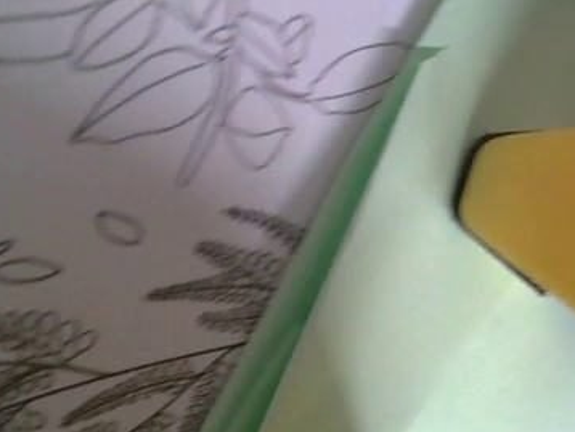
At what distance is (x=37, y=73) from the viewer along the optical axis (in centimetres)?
6.5

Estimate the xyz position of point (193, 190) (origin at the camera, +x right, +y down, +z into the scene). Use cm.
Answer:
(-1.1, -0.3, 7.7)

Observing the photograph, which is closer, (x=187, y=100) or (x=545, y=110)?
(x=187, y=100)

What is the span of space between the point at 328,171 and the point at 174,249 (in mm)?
24

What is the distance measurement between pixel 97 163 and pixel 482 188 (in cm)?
5.7

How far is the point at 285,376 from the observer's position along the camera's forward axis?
0.09m

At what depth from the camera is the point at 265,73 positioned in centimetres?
7.9

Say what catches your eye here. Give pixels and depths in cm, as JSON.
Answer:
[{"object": "paper", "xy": [402, 336], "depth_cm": 10.1}]

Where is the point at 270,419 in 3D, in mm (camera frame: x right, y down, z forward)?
(-2, 29, 89)

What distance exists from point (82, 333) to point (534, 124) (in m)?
0.08

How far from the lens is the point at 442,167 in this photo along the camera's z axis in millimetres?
100

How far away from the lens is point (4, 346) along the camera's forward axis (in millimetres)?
68

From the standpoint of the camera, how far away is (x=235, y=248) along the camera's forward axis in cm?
8.1

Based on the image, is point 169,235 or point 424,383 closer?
point 169,235

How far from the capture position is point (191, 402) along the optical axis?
81 mm

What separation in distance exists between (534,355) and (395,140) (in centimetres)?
6.0

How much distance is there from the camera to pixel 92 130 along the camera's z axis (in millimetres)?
69

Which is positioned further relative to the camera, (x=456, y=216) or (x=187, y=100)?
(x=456, y=216)
